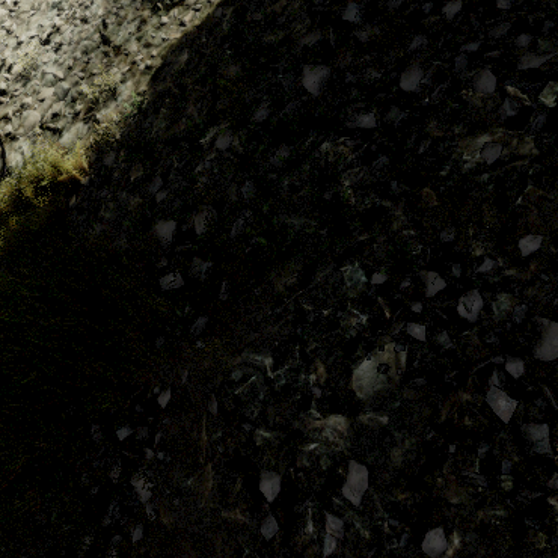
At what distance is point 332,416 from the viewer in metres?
2.55

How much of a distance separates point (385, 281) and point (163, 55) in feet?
10.7

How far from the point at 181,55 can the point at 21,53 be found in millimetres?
2844

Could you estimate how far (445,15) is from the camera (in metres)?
3.13

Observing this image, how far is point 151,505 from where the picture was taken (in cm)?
290

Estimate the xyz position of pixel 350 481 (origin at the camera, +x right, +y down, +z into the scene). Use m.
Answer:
(0.36, 1.02, 2.37)

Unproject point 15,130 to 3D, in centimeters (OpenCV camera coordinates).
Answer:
(-286, -161, 543)

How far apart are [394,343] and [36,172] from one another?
3.62 metres

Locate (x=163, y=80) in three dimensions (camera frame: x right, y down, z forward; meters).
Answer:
(-1.02, -1.77, 4.43)

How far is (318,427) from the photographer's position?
2570mm

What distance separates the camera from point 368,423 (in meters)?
2.45

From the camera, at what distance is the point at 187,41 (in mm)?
4465

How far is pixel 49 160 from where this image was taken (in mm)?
4503

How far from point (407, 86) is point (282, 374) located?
6.43 feet

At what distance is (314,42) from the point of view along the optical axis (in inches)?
142

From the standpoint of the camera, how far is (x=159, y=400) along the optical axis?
3.14 metres

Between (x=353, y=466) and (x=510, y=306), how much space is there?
3.62ft

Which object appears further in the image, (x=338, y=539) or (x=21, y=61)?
(x=21, y=61)

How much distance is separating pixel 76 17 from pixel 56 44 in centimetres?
38
